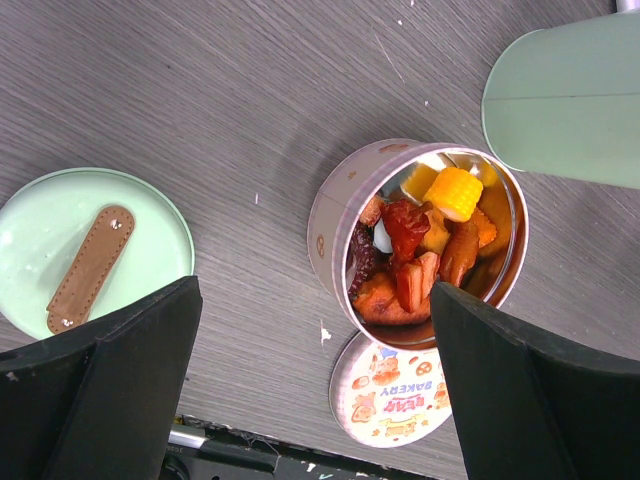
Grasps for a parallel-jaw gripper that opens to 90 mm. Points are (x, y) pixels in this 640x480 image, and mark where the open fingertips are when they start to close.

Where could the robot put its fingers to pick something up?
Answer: [[45, 259], [130, 283]]

